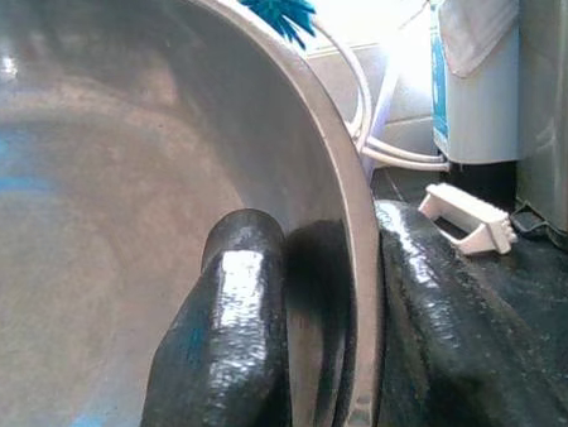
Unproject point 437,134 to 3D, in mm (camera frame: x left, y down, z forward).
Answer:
(-127, -66, 432)

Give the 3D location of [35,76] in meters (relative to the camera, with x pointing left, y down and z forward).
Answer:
(0.075, -0.041, 0.153)

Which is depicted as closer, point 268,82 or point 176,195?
point 268,82

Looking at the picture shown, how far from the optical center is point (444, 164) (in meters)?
0.42

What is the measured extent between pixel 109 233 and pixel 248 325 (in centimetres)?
8.4

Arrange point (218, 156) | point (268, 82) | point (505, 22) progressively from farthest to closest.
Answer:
point (505, 22), point (218, 156), point (268, 82)

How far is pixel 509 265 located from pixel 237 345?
0.894ft

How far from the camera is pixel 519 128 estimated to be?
34.6 cm

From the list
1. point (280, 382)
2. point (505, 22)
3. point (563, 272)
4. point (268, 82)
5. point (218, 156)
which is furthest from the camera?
point (505, 22)

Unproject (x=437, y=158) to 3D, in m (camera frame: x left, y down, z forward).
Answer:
(-0.129, -0.046, 0.439)

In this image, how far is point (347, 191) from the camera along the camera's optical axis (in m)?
0.08

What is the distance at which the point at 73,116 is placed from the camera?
150mm

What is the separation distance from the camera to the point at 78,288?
128mm

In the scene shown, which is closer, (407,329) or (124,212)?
(407,329)

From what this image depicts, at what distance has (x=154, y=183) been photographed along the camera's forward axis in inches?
5.36

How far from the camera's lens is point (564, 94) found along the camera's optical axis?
11.26 inches

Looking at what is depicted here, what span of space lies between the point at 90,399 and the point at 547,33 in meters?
0.30

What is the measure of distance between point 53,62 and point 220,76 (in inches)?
2.43

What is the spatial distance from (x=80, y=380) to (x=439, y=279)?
0.288 ft

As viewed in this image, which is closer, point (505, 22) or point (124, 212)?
point (124, 212)

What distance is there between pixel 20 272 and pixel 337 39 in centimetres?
26.9

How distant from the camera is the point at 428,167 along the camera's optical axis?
42.5cm

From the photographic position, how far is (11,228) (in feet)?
0.46
